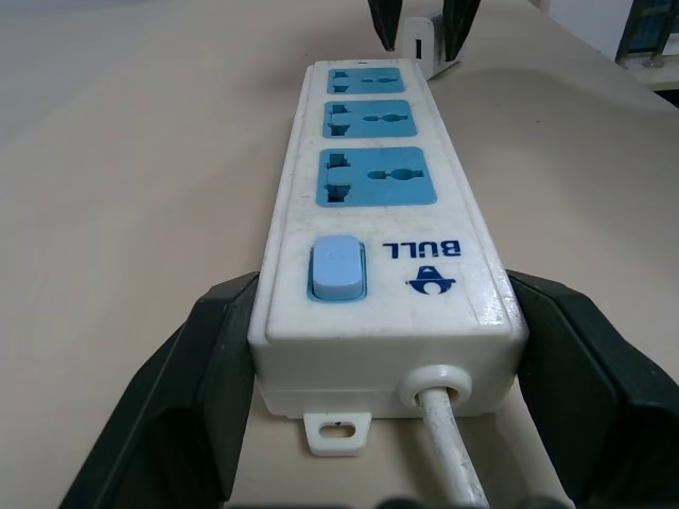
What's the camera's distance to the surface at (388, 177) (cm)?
Approx. 12.2 cm
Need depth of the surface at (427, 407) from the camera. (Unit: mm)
Approx. 85 mm
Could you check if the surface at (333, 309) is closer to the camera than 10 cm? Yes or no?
Yes
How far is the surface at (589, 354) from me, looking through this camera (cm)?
Approx. 6.4 cm
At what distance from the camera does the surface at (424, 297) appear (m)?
Approx. 0.086 m
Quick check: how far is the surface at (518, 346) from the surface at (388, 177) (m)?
Approx. 0.061 m
